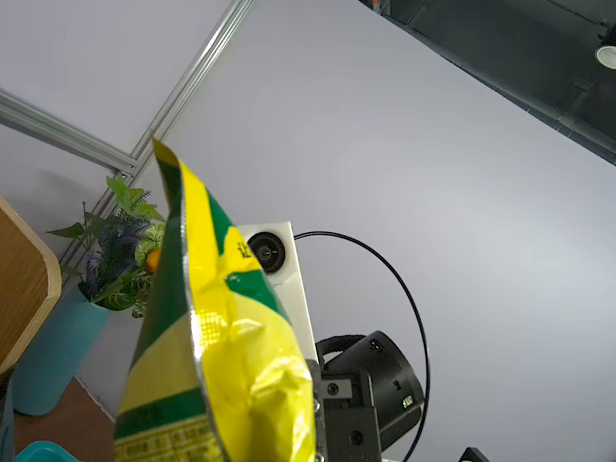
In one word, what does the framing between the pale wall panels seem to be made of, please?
Metal
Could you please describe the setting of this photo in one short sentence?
It is an indoor space with plain, pale wall panels joined by metal framing.
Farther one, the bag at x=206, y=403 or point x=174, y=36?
Point x=174, y=36.
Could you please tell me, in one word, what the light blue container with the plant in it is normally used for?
Holding
